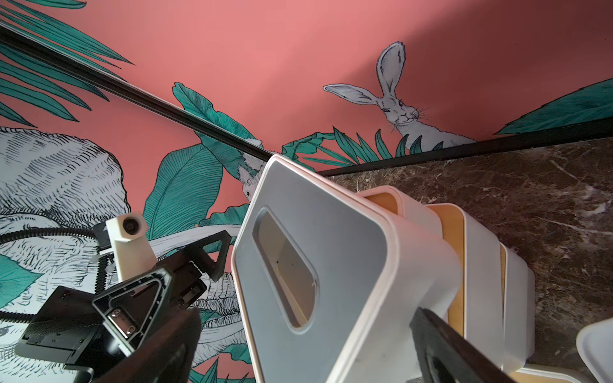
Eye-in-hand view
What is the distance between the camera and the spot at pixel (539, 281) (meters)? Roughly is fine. about 0.32 m
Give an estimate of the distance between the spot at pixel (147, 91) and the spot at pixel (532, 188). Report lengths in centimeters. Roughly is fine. about 93 cm
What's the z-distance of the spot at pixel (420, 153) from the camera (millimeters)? about 551 mm
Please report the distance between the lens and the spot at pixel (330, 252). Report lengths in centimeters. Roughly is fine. about 12 cm
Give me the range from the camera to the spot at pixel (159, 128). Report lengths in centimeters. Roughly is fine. about 68 cm
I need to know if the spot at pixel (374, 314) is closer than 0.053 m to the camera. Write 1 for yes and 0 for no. 0
